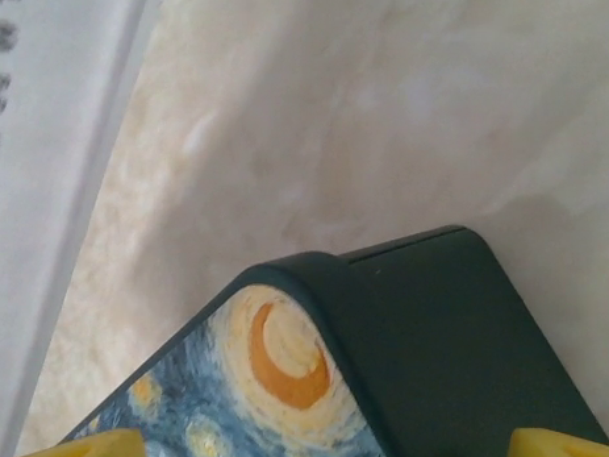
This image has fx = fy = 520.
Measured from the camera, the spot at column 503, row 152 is 14 centimetres away.
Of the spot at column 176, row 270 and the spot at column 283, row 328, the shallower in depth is the spot at column 283, row 328.
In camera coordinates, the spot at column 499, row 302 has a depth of 13 centimetres.
